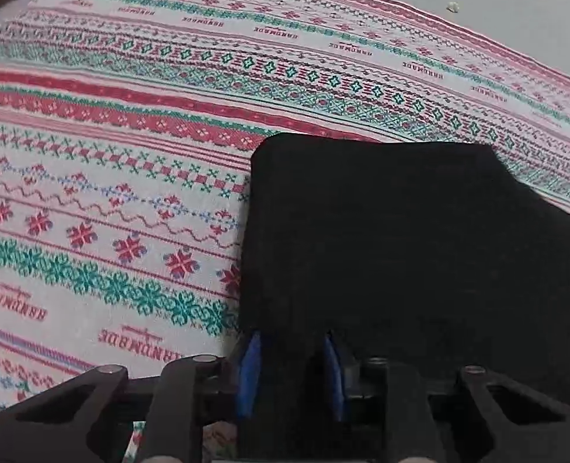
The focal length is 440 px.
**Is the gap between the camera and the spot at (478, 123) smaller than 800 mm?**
Yes.

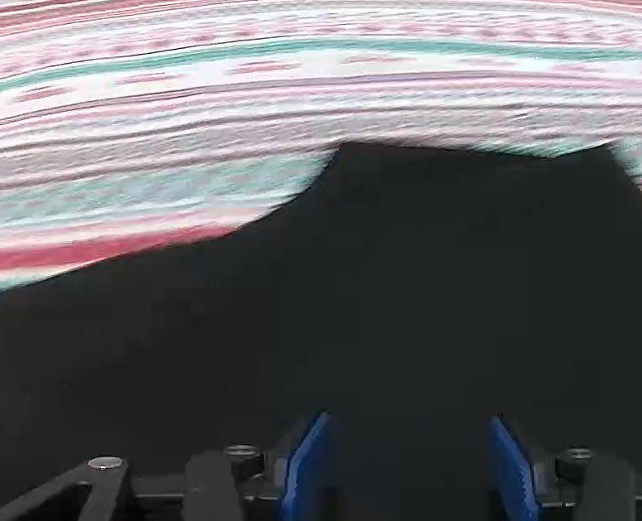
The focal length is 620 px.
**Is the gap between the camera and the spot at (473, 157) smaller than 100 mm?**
No.

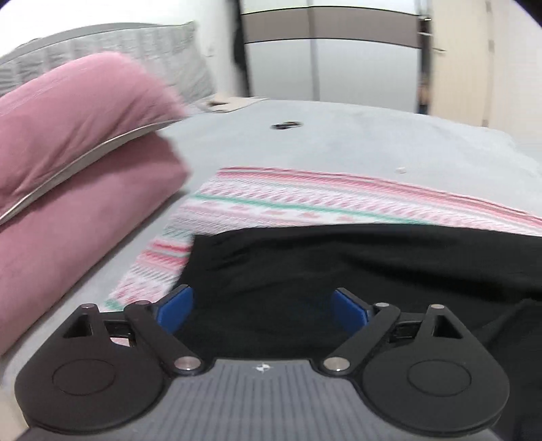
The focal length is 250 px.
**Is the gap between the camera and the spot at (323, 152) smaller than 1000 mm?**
Yes.

